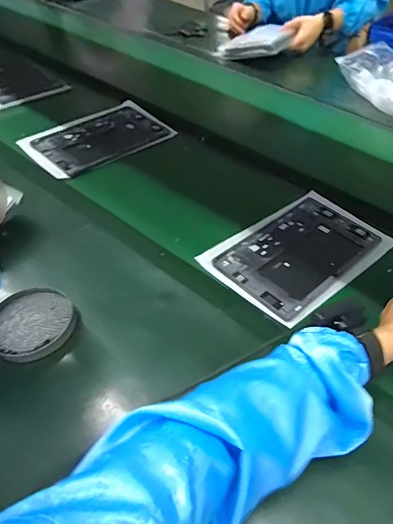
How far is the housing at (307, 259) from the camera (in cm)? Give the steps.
Edges: (212, 263), (380, 238)
Physical span ≈ 28.6 cm
Apparent span = √((380 - 212)² + (263 - 238)²) = 170 px
Focal length ≈ 380 px
Distance from the camera = focal length · physical span / apparent span = 380 · 28.6 / 170 = 63.9 cm
